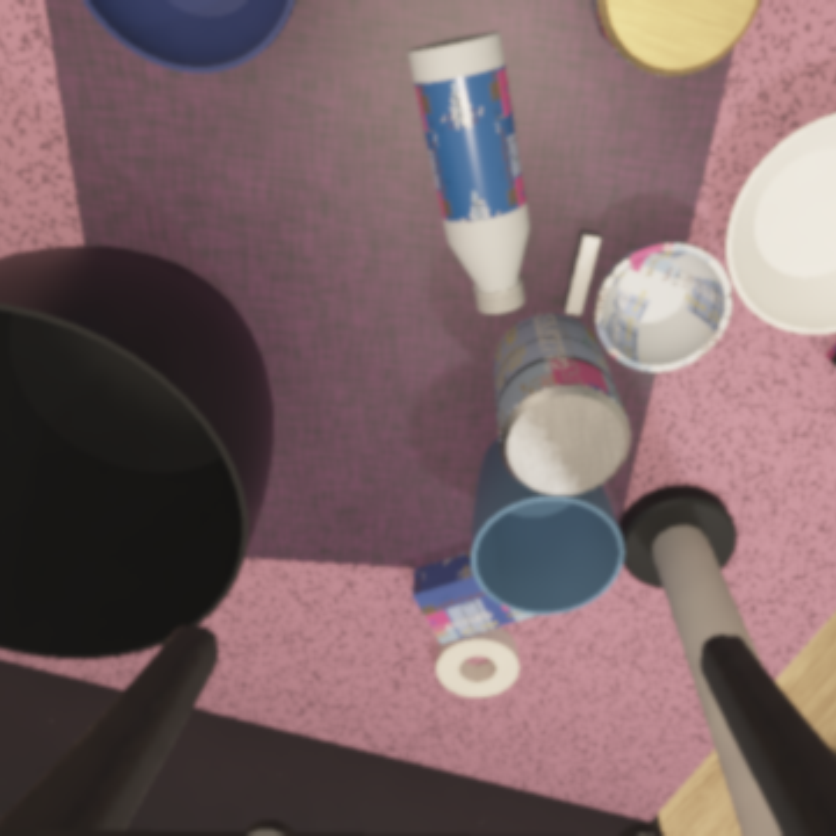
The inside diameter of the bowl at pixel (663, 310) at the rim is 0.08 meters.
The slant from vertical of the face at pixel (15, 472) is 15 degrees.
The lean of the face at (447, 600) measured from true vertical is 89 degrees.
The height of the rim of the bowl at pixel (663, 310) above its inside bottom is 0.03 meters.
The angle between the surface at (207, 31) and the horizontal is 36 degrees.
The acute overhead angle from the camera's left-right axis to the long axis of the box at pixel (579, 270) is 82 degrees.
